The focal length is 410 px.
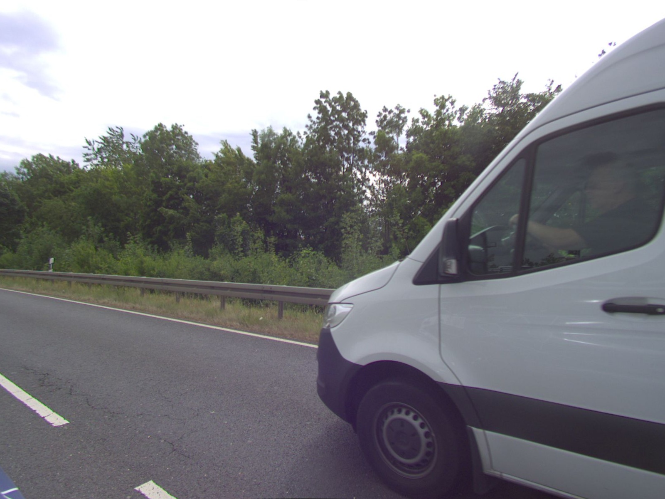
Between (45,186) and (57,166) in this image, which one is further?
(57,166)

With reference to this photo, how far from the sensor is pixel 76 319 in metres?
9.01

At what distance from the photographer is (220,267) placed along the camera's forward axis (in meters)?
12.8

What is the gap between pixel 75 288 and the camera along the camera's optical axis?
1500cm

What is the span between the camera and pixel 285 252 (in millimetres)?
24559

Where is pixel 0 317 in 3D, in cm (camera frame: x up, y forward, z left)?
(-160, 949, 806)

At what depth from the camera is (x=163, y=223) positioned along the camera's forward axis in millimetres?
27804

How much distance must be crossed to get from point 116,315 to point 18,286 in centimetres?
1211

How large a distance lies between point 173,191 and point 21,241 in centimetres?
1155

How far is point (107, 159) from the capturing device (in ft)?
118

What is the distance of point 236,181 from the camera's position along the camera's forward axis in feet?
82.0

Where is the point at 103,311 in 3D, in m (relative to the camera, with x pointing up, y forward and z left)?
(-1.55, 10.27, 5.93)

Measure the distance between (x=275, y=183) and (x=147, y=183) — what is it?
41.2 feet

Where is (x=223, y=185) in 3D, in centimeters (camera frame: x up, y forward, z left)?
(374, 2440, 665)

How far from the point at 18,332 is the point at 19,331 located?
70 millimetres

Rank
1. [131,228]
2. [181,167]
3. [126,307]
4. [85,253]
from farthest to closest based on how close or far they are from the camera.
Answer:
1. [131,228]
2. [181,167]
3. [85,253]
4. [126,307]

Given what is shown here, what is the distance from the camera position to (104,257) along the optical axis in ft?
64.1

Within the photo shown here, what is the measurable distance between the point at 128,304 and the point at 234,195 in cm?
1234

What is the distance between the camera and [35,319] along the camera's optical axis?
351 inches

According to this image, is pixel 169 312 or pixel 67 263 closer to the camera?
pixel 169 312

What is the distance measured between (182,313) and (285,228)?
14.9 m

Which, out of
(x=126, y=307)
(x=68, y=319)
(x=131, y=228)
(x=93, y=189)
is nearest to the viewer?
(x=68, y=319)

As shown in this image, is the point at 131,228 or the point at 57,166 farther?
the point at 57,166
